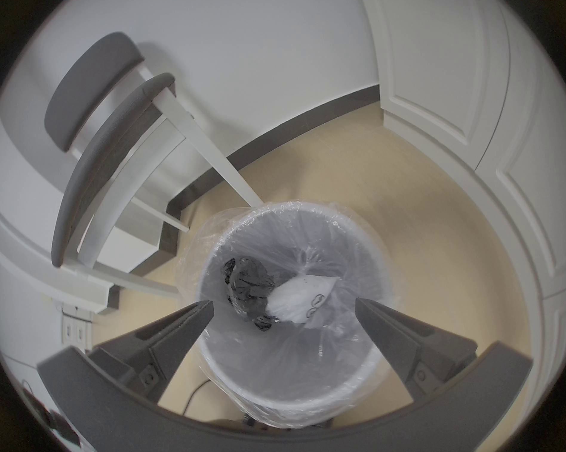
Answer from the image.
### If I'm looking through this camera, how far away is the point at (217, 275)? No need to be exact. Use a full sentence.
The point at (217, 275) appears at a camera distance of 0.20 m.

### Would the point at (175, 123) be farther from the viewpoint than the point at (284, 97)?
nope

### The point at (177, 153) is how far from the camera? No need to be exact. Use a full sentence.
In this image, the depth of the point at (177, 153) is roughly 0.54 m.

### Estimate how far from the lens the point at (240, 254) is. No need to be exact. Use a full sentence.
The estimated depth of the point at (240, 254) from the camera is 0.22 m.

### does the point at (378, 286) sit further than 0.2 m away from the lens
nope

